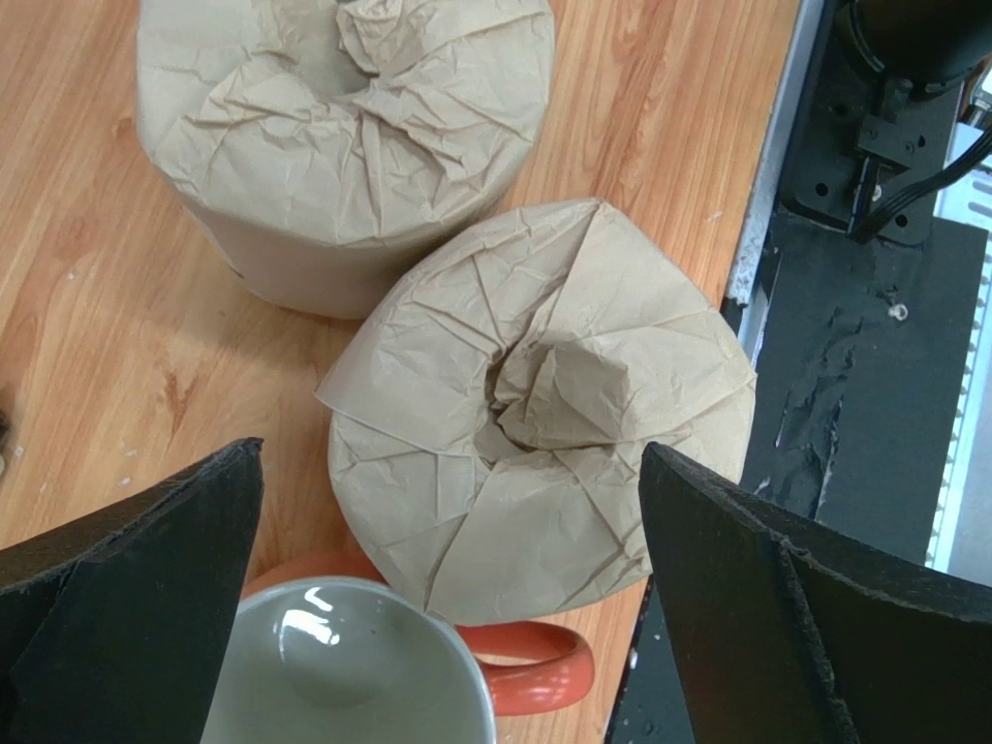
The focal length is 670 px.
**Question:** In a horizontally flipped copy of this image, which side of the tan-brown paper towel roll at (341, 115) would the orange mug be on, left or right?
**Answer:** Left

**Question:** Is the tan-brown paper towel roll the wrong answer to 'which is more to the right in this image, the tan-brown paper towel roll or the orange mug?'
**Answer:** Yes

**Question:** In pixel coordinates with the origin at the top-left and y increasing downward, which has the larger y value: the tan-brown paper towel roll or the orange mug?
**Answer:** The orange mug

